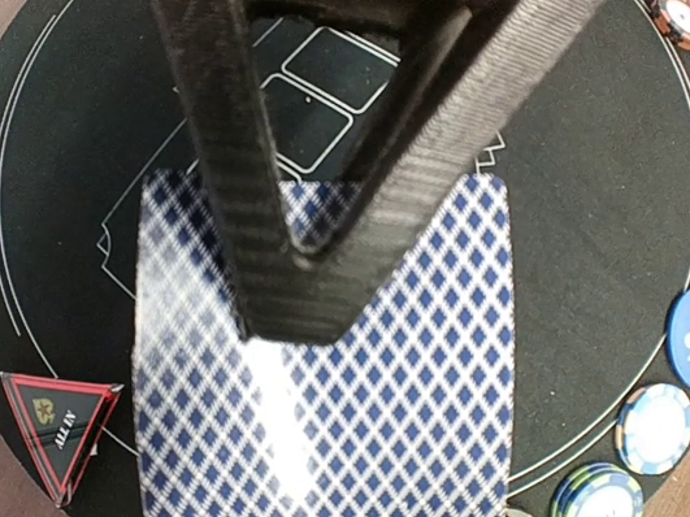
Tell me if point 125,20 is beyond 100mm from the camera. True or false?
true
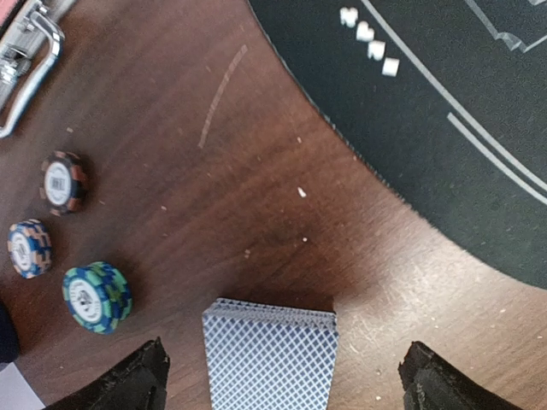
Tell me if point 440,58 is beyond 200mm from the camera. True or false?
false
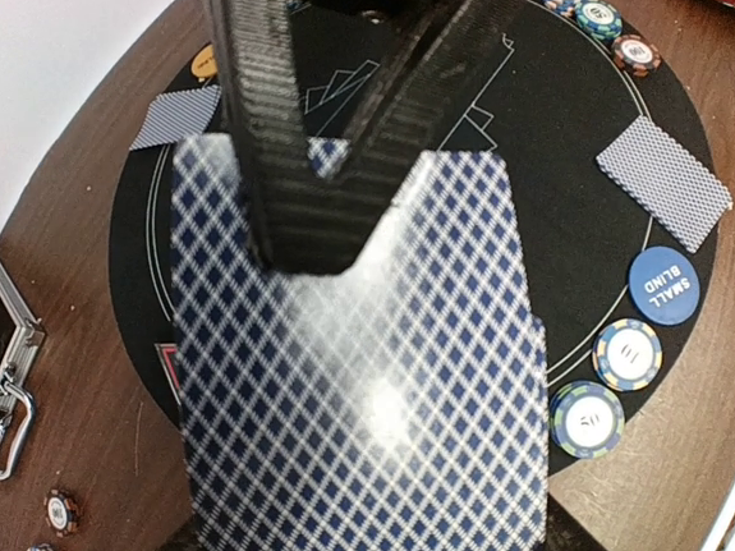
Tell me if point 674,536 is beyond 80mm from the camera. True or false?
true
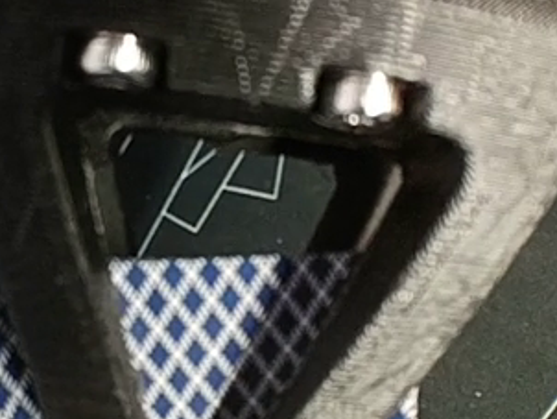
Tell me if point 181,329 is beyond 100mm from the camera. True or false?
false
